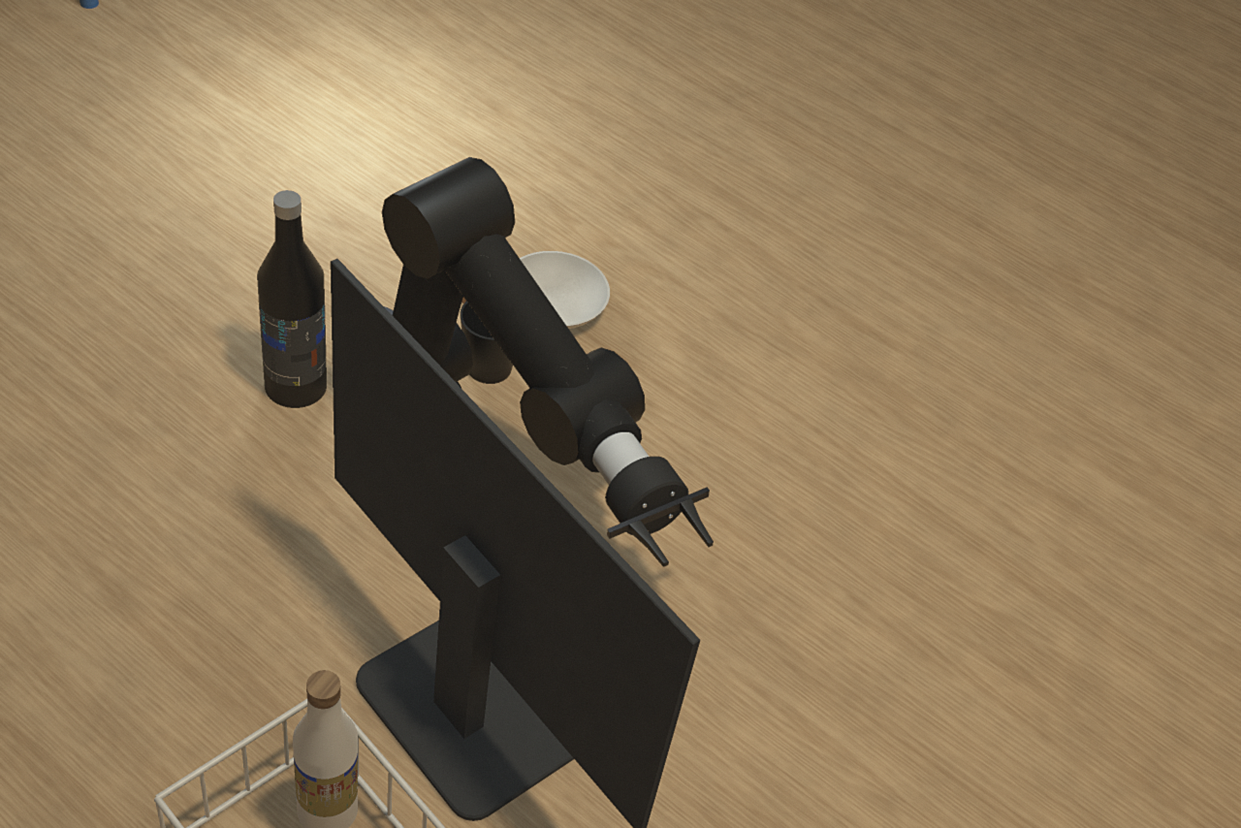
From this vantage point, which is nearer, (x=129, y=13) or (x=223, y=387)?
(x=223, y=387)

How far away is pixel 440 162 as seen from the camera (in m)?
2.25

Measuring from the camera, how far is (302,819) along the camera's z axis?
1530mm

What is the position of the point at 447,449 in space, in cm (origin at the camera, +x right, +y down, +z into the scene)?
(-15.7, 3.2, 140.8)

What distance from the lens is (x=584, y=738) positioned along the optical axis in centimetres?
143.9

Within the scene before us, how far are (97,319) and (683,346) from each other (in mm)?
749

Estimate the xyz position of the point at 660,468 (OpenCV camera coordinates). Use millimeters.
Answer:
(42, 57, 1628)

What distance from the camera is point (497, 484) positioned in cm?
135.5

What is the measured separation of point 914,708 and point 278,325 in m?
0.84

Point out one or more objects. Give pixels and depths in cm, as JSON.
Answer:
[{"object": "bottle", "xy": [292, 311], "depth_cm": 178.0}]

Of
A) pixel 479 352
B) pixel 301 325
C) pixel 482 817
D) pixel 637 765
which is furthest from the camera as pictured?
pixel 479 352

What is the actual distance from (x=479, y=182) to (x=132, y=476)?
556mm

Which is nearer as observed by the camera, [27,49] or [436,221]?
[436,221]

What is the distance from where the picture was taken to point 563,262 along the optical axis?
2101 millimetres

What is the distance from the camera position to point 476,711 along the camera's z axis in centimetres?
159.0

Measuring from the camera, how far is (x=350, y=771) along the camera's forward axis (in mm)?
1467

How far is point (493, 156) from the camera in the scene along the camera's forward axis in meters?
2.27

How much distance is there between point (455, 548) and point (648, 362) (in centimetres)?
64.5
